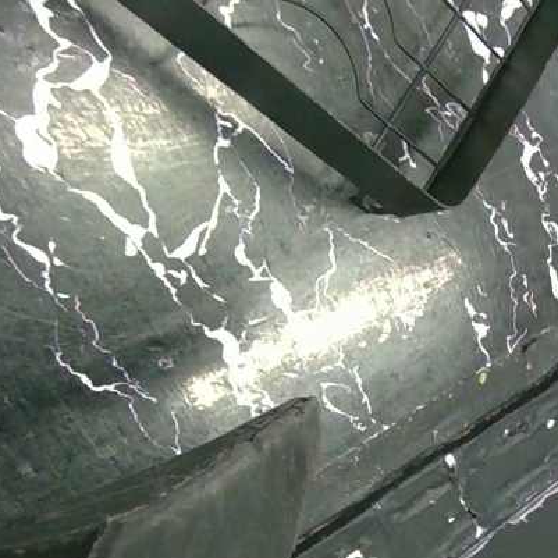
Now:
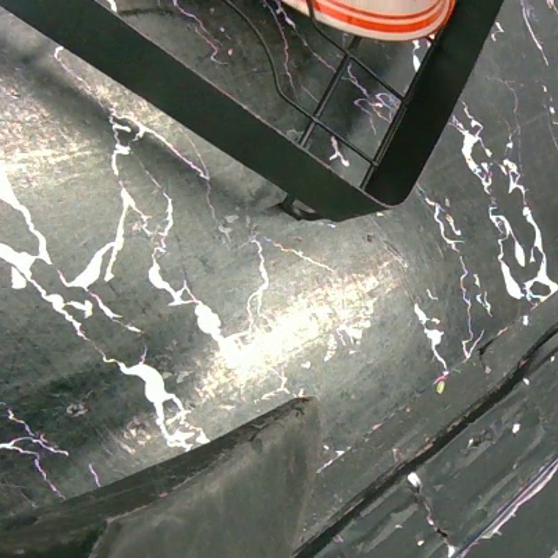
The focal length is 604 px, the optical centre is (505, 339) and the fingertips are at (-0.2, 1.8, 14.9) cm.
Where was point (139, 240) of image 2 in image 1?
[230, 221]
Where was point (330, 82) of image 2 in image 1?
[405, 92]
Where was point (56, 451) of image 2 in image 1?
[147, 397]
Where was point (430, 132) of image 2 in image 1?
[491, 141]
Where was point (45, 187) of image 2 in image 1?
[159, 170]
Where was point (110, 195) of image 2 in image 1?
[210, 181]
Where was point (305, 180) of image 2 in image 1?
[374, 178]
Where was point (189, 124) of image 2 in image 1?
[280, 123]
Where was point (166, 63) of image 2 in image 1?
[267, 73]
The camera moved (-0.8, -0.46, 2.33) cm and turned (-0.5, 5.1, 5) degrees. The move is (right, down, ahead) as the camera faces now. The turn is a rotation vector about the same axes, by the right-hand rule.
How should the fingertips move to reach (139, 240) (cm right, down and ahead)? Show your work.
Match in image 1: (230, 221)
Lens distortion: small, but there's too little parallax to triangulate reliably
Depth ~ 24.1 cm
Right of the camera ~ -14.8 cm
Down from the camera ~ -4.0 cm
Offset = (right, down, depth) - fingertips = (-14.8, -4.0, 24.1) - (-0.2, 1.8, 14.9) = (-14.6, -5.8, 9.2) cm
Would the fingertips close on that exact spot? no
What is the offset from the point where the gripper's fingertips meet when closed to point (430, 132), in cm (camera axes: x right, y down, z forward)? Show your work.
Match in image 1: (491, 141)
Lens distortion: small
With the camera's turn undone = (491, 141) rotated by (0.5, -5.1, -5) degrees = (419, 138)
Parallax in x = 419 - 430 = -11 px
Pixels from centre = 419 - 505 = -86 px
Depth = (focal length * move right - pixels from centre * move ahead) / parallax = (604 * (-0.8) - (-86) * 2.33) / (-11) = (-483.2 - (-200.38)) / (-11) = -282.82 / (-11) = 25.7 cm
Right of the camera = (x - centre x) * depth / focal length = (430 - 505) * 25.7 / 604 = -3.2 cm
Down from the camera = (y - centre y) * depth / focal length = (132 - 339) * 25.7 / 604 = -8.8 cm
Offset = (right, down, depth) - fingertips = (-3.2, -8.8, 25.7) - (-0.2, 1.8, 14.9) = (-3.0, -10.6, 10.8) cm
Would the fingertips close on that exact spot? no
